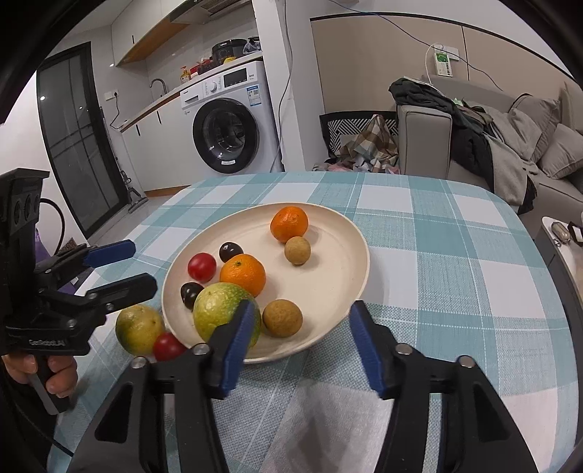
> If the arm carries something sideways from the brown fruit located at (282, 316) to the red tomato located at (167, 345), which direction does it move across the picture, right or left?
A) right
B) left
B
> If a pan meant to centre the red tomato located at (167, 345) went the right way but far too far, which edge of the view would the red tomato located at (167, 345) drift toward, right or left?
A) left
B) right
B
